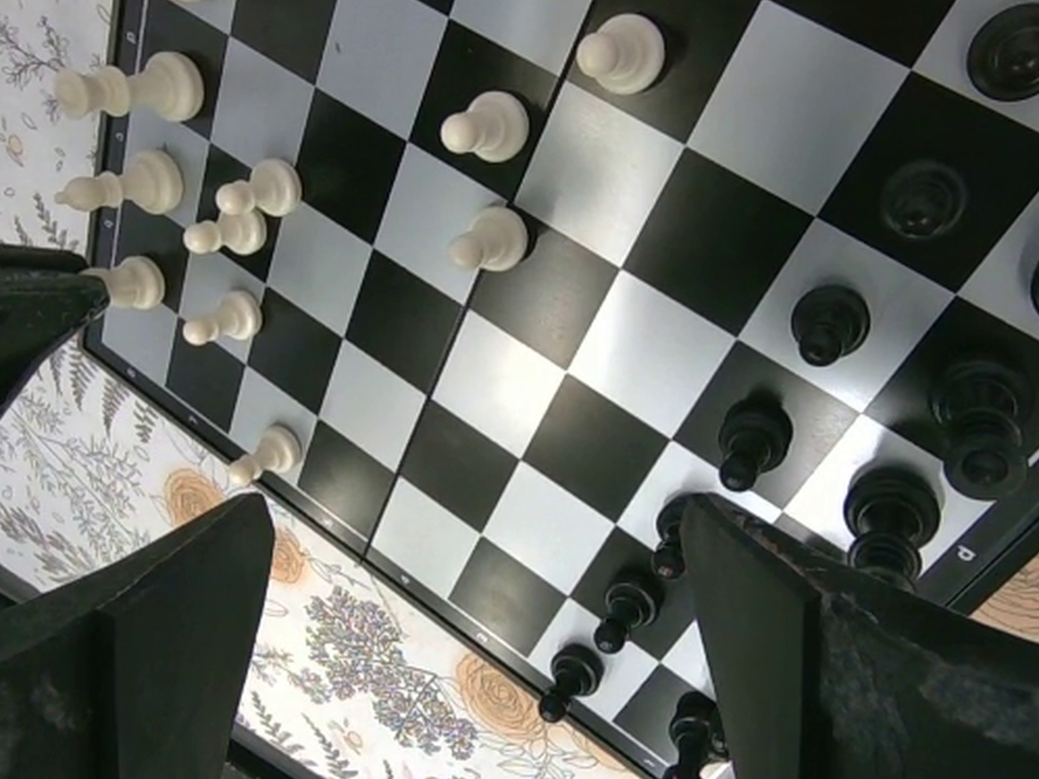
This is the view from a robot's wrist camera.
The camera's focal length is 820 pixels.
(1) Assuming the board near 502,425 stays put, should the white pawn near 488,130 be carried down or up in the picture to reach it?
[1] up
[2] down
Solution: [2] down
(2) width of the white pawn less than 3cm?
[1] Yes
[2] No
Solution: [1] Yes
